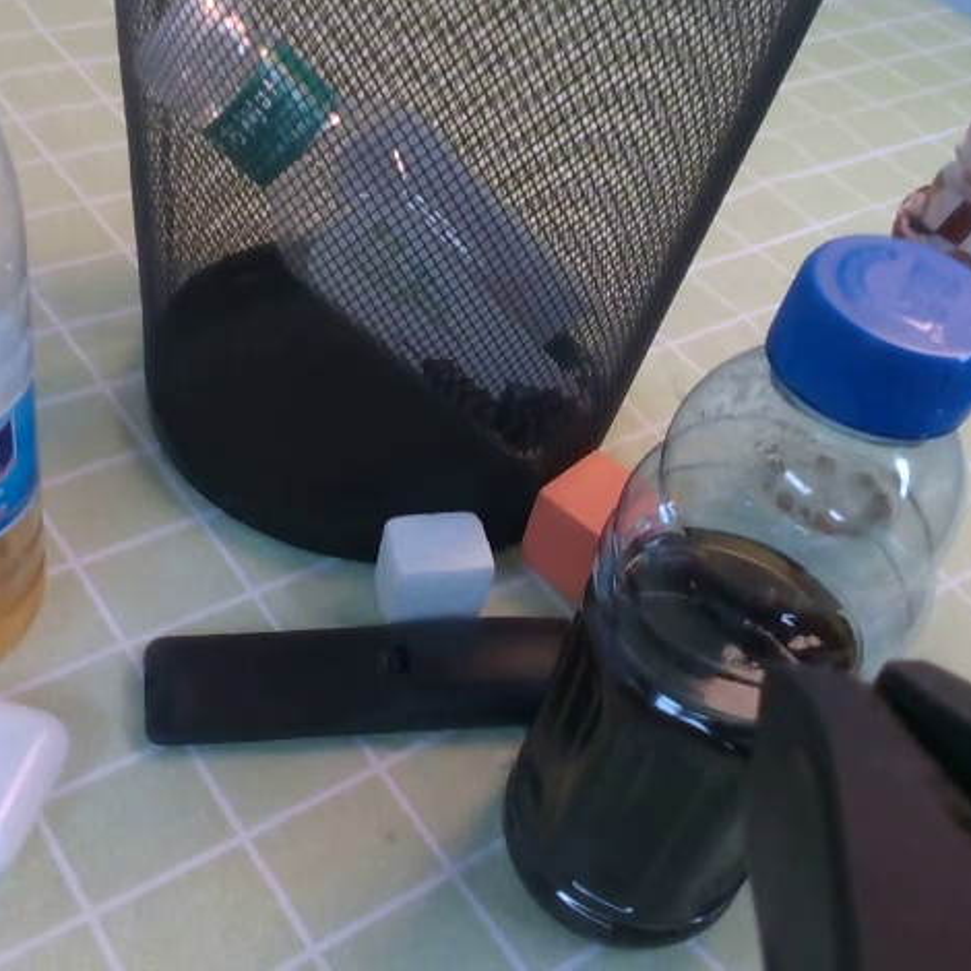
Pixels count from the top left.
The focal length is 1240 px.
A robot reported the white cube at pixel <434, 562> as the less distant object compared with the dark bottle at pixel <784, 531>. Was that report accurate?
No.
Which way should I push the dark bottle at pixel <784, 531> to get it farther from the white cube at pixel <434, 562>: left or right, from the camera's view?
Right.
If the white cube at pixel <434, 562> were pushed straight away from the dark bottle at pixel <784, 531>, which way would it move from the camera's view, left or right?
Left.
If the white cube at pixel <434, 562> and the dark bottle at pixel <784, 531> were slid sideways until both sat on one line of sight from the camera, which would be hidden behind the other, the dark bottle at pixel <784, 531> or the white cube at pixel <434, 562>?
The white cube.
